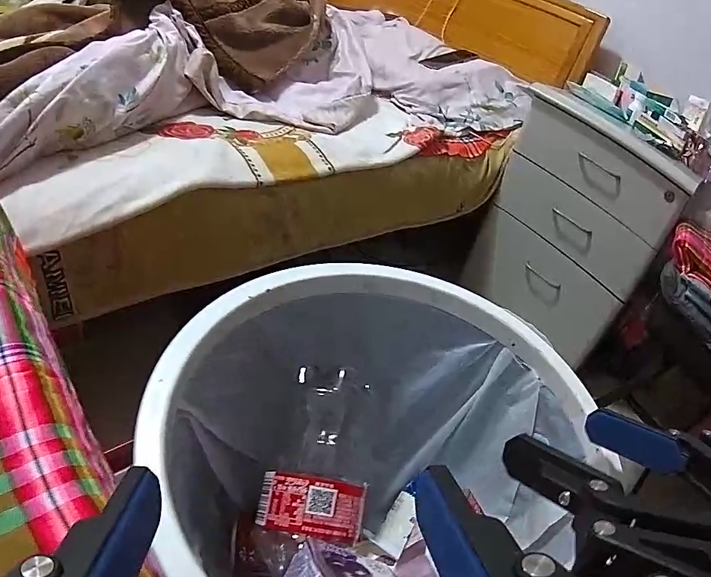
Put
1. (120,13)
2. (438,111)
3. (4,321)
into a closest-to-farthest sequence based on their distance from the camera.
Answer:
(4,321) → (120,13) → (438,111)

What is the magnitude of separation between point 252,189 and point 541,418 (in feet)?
1.618

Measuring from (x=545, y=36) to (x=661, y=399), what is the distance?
100.2 centimetres

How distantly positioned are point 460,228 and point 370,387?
887 millimetres

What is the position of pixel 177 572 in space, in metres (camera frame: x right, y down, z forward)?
(-0.057, 0.093, 0.125)

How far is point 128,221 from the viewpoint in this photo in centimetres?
52.1

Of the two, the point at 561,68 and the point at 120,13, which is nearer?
the point at 120,13

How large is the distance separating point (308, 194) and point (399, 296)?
44.8cm

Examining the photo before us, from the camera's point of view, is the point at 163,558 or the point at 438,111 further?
the point at 438,111

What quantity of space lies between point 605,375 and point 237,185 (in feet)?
3.048

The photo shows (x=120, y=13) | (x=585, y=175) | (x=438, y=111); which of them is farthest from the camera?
(x=438, y=111)

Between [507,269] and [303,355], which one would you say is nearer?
[303,355]

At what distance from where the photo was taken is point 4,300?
205 mm

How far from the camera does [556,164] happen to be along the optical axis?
0.898m

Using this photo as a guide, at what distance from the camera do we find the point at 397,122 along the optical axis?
3.071 feet

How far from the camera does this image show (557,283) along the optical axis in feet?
3.202

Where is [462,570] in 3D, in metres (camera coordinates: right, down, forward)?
(0.023, 0.054, 0.078)

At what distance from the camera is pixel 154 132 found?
2.153 ft

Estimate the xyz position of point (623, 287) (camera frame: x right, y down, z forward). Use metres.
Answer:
(0.562, -0.020, 0.862)

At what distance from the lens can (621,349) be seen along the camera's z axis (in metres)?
0.974

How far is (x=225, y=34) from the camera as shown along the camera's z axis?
79.0 centimetres

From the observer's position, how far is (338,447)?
0.869 ft

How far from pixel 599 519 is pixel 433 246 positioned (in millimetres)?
1090
